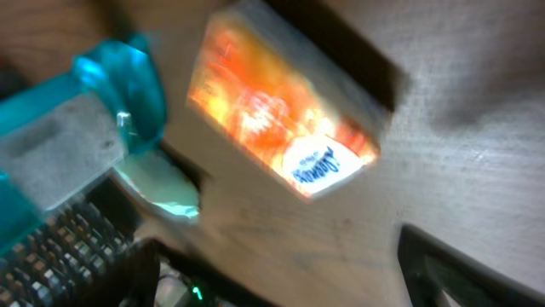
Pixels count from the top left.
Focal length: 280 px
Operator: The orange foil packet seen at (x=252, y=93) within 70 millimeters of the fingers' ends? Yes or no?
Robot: yes
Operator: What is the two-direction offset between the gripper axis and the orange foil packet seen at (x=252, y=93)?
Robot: left by 6 millimeters, up by 49 millimeters
